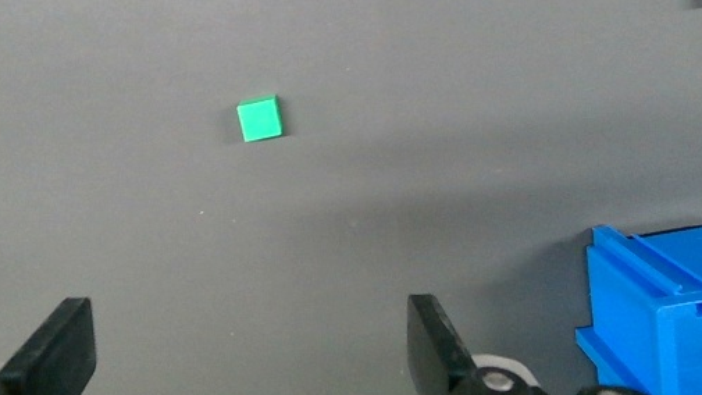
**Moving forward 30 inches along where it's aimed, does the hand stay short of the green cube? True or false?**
False

